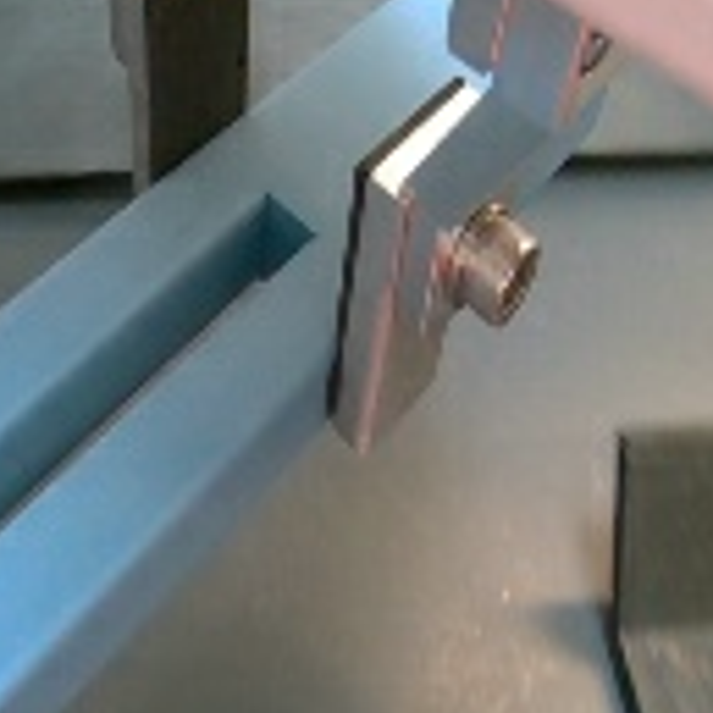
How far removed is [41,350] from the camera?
5.01 inches

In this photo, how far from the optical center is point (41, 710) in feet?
0.352

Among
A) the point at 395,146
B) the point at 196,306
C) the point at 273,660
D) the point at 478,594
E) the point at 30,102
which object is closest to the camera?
the point at 395,146

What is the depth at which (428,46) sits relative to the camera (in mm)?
187

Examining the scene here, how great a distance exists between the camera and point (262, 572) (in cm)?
23.8

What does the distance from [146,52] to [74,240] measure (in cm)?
17.0

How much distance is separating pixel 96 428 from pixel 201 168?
0.137 feet

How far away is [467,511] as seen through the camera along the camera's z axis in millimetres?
259

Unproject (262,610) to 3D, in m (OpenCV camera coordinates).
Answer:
(-0.025, 0.052, 0.231)

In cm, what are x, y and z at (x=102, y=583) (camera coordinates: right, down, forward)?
(-3.4, 2.3, 11.1)

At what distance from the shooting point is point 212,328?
13.8 cm

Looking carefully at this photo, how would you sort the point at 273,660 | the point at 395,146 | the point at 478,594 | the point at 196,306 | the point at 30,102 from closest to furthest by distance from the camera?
the point at 395,146 < the point at 196,306 < the point at 273,660 < the point at 478,594 < the point at 30,102

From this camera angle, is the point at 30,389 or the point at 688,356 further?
the point at 688,356

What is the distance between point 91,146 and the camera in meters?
0.304

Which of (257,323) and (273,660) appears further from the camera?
(273,660)

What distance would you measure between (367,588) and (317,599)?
14 millimetres

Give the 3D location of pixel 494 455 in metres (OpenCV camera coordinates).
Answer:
(0.041, 0.023, 0.271)

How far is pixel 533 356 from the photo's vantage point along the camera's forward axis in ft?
0.973

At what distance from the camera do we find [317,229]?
15.3cm

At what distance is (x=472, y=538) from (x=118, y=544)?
15.5 cm

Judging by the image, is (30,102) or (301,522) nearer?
(301,522)

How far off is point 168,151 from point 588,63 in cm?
7.8

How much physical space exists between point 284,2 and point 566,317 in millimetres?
128
